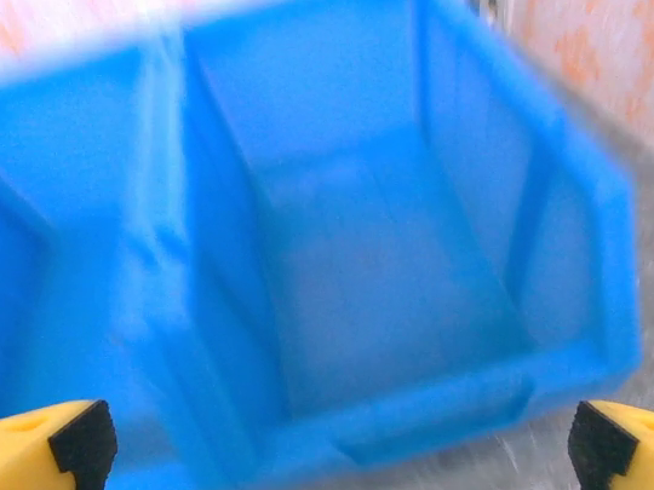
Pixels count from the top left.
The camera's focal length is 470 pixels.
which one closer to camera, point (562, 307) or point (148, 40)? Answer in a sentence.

Point (562, 307) is nearer.

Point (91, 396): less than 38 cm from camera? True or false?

True

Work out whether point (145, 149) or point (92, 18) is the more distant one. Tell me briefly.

Point (92, 18), I'd say.

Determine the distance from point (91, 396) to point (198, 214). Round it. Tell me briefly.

Somewhere around 15 cm.

